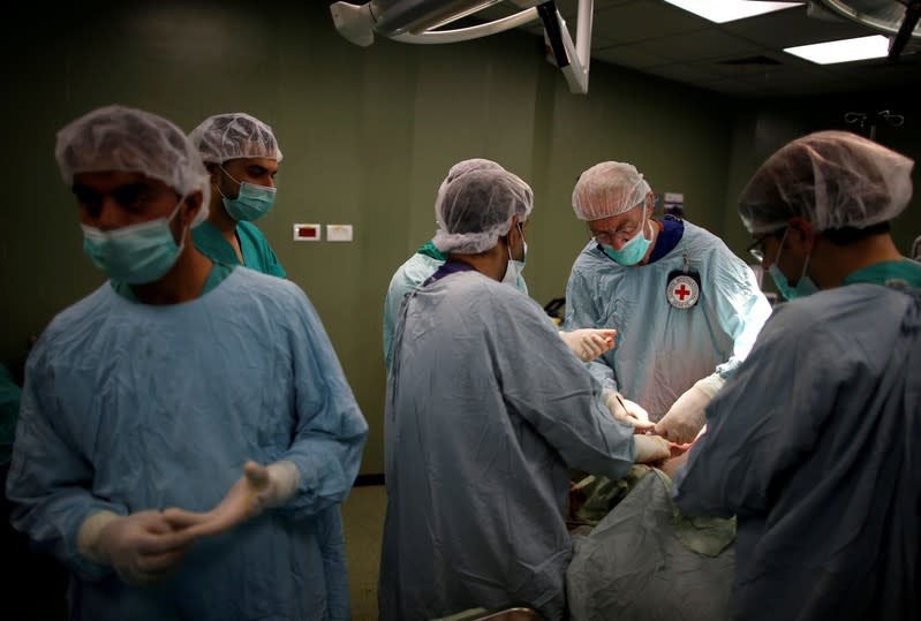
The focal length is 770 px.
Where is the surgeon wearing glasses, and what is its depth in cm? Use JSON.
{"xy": [658, 300], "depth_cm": 223.8}
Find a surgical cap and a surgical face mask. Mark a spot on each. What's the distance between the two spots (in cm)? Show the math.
Surgical cap: pixel (827, 184), depth ≈ 122.3 cm
Surgical face mask: pixel (134, 250), depth ≈ 119.4 cm
Gap in the image plane ≈ 109.4 cm
Depth gap = 122.3 − 119.4 = 2.9 cm
Straight-line distance = √(gap in the image plane² + depth gap²) = √(109.4² + 2.9²) = 109.4 cm
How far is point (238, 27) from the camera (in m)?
3.066
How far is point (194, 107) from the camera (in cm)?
300.9
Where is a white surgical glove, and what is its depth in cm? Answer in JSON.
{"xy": [241, 499], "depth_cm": 114.9}
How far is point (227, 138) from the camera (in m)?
2.119
